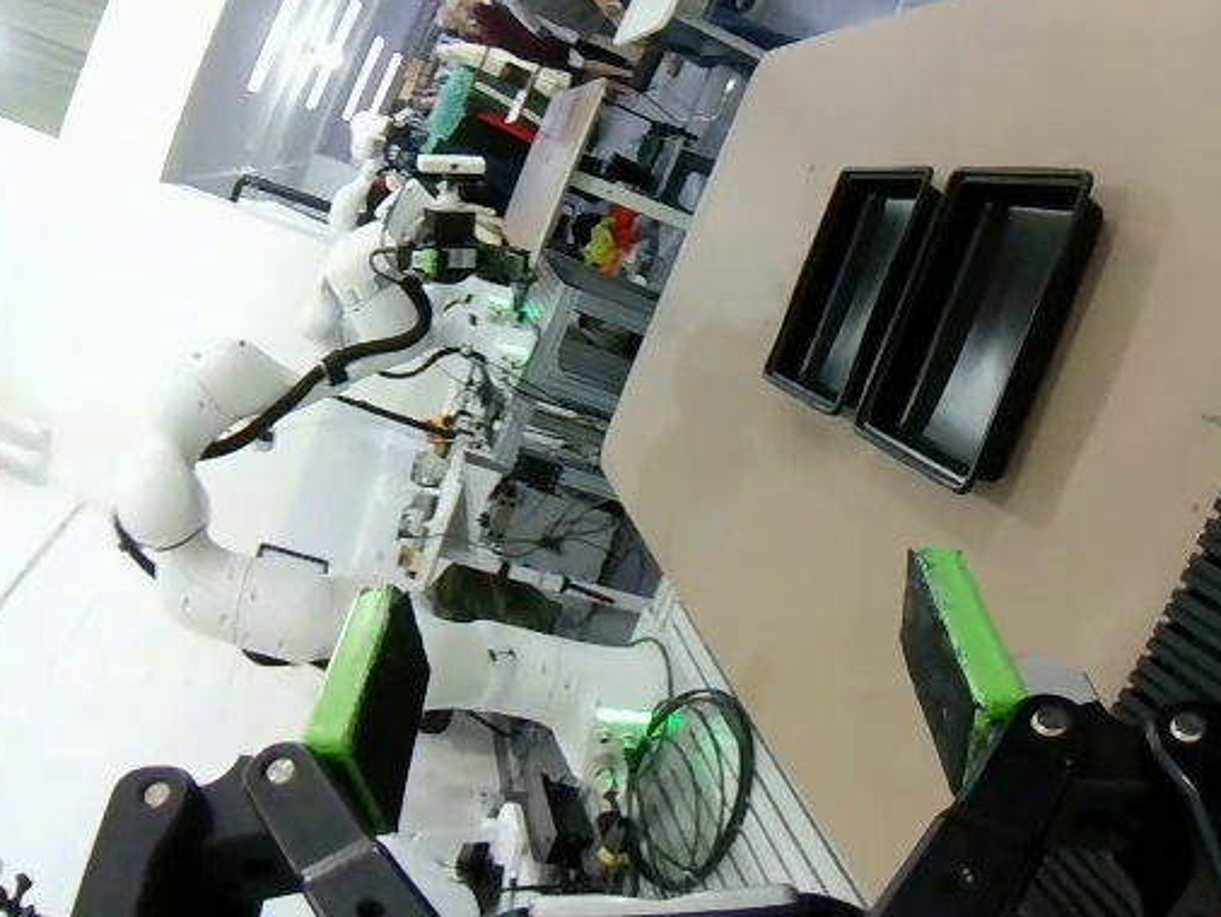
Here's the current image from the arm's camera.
1. I need the length of the trays.
190 mm
2. Checking: how far is the trays from my camera right now?
529 mm
